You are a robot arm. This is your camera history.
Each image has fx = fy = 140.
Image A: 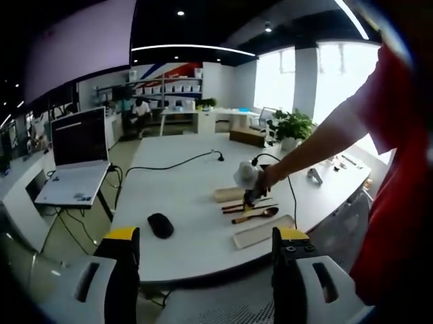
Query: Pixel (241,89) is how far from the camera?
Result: 4.97 m
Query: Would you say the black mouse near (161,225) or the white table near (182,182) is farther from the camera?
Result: The white table
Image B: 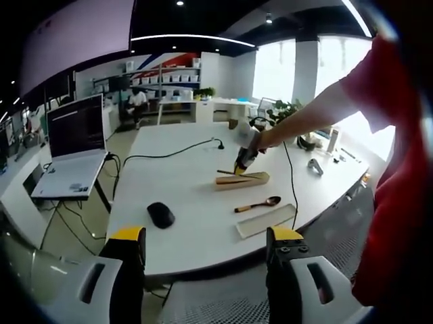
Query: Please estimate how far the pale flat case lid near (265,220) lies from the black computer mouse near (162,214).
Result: 0.32 m
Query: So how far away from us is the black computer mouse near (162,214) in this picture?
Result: 0.38 m
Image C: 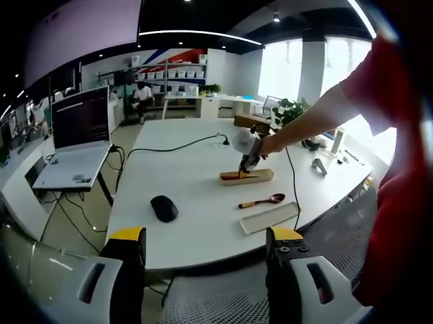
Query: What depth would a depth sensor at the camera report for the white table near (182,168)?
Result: 0.60 m
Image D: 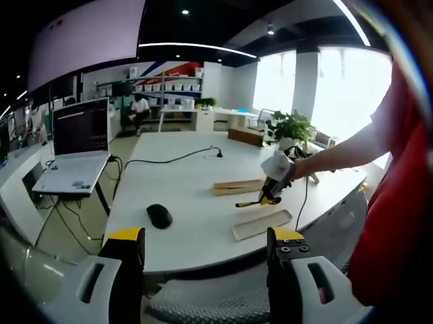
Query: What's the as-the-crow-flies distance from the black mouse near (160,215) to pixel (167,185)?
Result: 0.20 m
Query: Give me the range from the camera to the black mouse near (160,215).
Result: 0.39 m
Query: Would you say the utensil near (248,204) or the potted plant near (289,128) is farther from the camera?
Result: The potted plant
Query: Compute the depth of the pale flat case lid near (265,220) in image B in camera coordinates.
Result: 0.41 m
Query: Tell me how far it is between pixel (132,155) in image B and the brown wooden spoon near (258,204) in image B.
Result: 0.69 m
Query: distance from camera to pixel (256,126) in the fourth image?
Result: 3.10 m
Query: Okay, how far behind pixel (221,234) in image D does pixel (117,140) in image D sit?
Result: 2.98 m
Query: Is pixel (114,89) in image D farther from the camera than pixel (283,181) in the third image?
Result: Yes
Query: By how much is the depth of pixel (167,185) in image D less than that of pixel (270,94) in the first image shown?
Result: 2.97 m
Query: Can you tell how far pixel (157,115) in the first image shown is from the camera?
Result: 4.77 m
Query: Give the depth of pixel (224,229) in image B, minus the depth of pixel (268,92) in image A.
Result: -3.22 m
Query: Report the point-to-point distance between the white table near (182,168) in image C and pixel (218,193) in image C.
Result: 0.20 m
